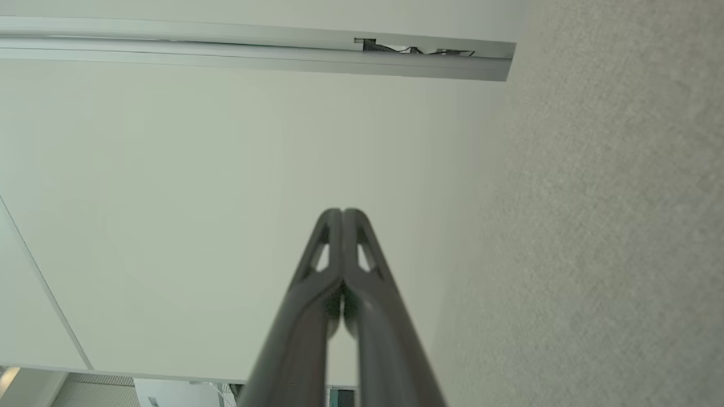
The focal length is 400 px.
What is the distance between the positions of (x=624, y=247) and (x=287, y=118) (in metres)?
0.603

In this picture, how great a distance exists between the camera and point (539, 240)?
0.905ft

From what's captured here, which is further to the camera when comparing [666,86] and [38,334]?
[38,334]

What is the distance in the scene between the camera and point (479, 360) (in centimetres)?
38.0

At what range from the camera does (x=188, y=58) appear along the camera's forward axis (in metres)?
0.643

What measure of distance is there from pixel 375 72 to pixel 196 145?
36.3 cm

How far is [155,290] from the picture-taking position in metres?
0.981

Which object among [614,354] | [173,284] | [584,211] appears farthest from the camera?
[173,284]

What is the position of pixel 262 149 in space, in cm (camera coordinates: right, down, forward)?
(-19.1, -10.5, 74.7)

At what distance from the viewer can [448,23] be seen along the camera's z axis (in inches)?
24.25

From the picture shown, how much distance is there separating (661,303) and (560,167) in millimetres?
108

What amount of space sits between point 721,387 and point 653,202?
7.6cm

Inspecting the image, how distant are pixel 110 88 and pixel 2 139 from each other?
27.0 centimetres

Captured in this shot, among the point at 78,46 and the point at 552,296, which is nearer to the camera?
the point at 552,296

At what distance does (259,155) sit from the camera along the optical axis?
0.754m

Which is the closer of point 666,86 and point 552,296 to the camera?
point 666,86

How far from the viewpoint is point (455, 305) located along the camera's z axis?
1.556 feet

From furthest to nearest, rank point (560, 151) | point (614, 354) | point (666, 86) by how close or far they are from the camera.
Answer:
1. point (560, 151)
2. point (614, 354)
3. point (666, 86)

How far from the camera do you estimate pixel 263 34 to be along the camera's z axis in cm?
62.2

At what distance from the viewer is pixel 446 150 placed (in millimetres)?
750

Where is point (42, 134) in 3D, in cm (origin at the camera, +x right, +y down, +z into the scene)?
(-60.9, -13.1, 71.9)

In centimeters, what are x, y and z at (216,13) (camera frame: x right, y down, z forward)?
(-22.6, -29.7, 59.9)

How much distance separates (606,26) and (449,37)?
0.445 metres
